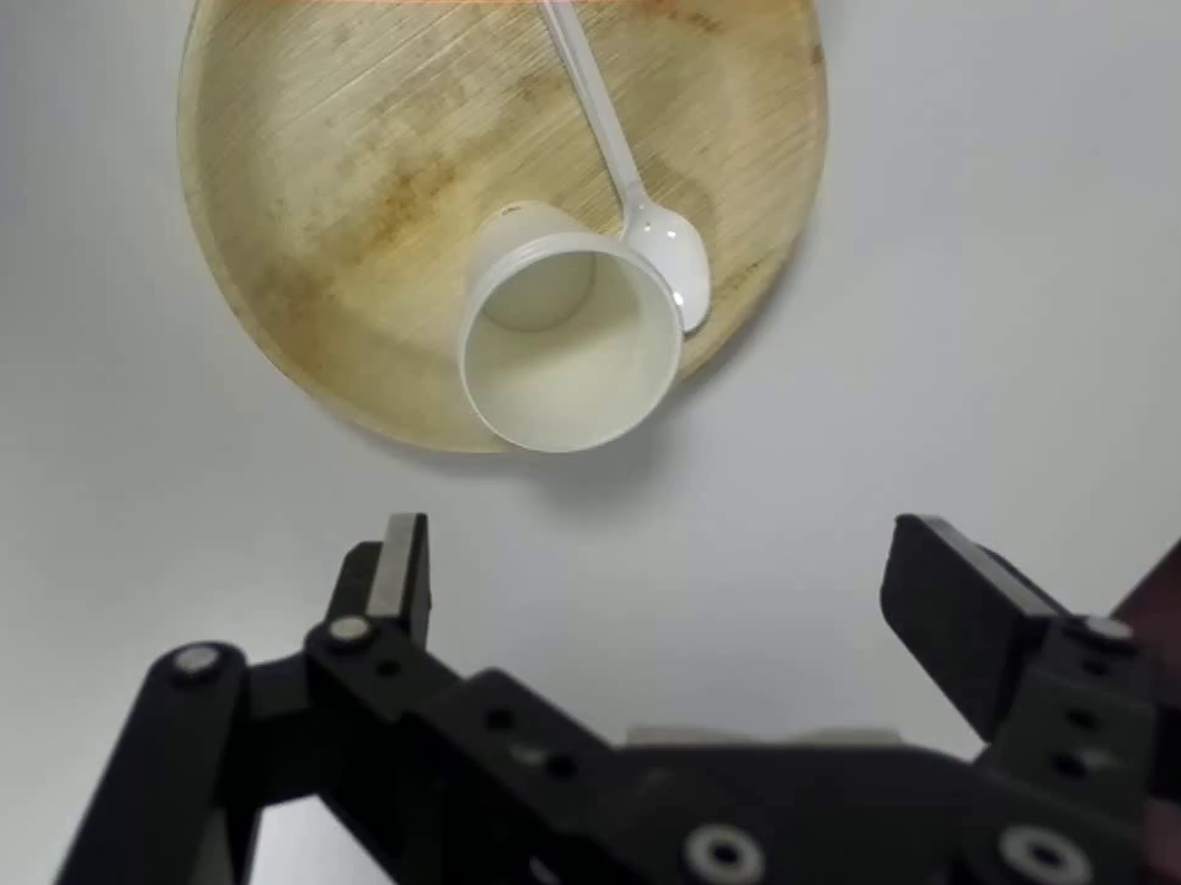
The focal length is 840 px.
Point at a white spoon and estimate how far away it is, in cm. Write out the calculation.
Position in the image: (661, 235)
Edge pixels: (557, 51), (705, 316)
Span in the image = sqrt((705 - 557)^2 + (316 - 51)^2) = 304 px
Actual span ≈ 12.6 cm
Distance from the camera = focal length * actual span / span in the image = 840 * 12.6 / 304 = 34.8 cm
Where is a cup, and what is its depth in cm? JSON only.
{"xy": [567, 348], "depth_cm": 38.0}
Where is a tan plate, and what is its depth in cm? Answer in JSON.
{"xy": [381, 118], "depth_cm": 34.1}
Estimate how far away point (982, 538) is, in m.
0.501
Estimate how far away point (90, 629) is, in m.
0.466
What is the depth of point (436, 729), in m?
0.089
